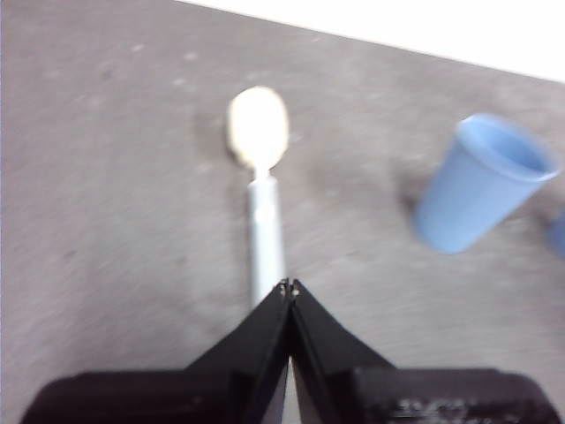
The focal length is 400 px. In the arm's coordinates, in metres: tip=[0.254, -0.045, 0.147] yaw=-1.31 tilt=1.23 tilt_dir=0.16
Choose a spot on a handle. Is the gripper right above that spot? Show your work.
Handle: pixel (267, 255)
Going straight down, the gripper lands: below the picture
Gap right in the picture ≈ 0.018 m
Gap up in the picture ≈ 0.128 m
Picture right, in the arm's axes = (cos(yaw), sin(yaw)) = (cos(-1.31), sin(-1.31)) = (0.258, -0.966)
Picture up, in the arm's axes = (-sin(yaw), cos(yaw)) = (0.966, 0.258)
Move = gap right * picture right + gap up * picture up = 0.018 * (0.258, -0.966) + 0.128 * (0.966, 0.258) = (0.128, 0.016) m
New position = tip + move = (0.254, -0.045) + (0.128, 0.016) = (0.382, -0.029) m
Distance to move = sqrt(0.128^2 + 0.016^2) = 0.129 m
Lined up (within 0.02 m)? 0.129 >= 0.02, so no
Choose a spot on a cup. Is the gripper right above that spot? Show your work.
Cup: pixel (495, 165)
Going straight down, the gripper lands: below the picture
Gap right in the picture ≈ 0.171 m
Gap up in the picture ≈ 0.174 m
Picture right, in the arm's axes = (cos(yaw), sin(yaw)) = (cos(-1.31), sin(-1.31)) = (0.258, -0.966)
Picture up, in the arm's axes = (-sin(yaw), cos(yaw)) = (0.966, 0.258)
Move = gap right * picture right + gap up * picture up = 0.171 * (0.258, -0.966) + 0.174 * (0.966, 0.258) = (0.212, -0.120) m
New position = tip + move = (0.254, -0.045) + (0.212, -0.120) = (0.466, -0.165) m
Distance to move = sqrt(0.212^2 + (-0.120)^2) = 0.244 m
Lined up (within 0.02 m)? 0.244 >= 0.02, so no
